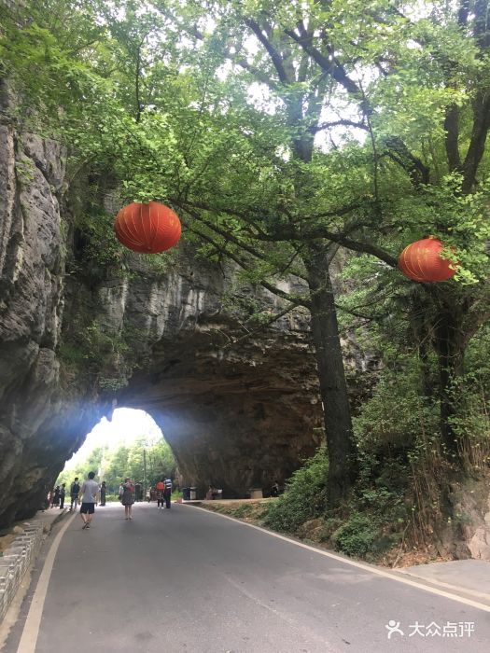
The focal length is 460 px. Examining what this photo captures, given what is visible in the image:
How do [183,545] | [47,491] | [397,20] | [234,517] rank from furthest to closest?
[47,491], [234,517], [183,545], [397,20]

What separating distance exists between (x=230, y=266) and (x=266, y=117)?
26.2 ft

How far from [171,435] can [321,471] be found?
17.4 meters

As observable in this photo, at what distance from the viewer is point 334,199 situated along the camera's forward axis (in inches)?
275

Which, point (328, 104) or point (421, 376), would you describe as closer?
point (328, 104)

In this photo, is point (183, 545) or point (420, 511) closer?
point (420, 511)

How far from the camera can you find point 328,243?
994 centimetres

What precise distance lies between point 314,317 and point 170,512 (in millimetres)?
10424

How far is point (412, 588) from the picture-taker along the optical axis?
16.4ft

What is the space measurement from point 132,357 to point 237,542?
6.42 metres

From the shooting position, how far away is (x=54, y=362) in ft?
25.5

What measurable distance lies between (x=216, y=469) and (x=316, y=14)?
22301 millimetres

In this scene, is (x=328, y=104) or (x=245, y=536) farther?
(x=245, y=536)

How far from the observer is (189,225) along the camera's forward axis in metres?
9.95

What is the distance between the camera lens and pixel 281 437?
71.6 feet

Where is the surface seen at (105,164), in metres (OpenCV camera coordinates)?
(-2.19, -2.53, 7.12)

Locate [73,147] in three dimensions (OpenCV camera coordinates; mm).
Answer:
(-2698, -2808, 7156)

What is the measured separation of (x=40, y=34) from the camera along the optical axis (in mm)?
4590

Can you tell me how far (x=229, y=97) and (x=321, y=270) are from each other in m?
4.59

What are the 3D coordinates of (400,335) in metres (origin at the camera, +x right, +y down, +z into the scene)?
(3.47, 0.20, 10.13)

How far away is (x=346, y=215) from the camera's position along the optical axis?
24.8 ft

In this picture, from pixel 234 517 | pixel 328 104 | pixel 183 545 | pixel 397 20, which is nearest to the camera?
pixel 397 20

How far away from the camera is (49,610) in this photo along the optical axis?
4.60 meters
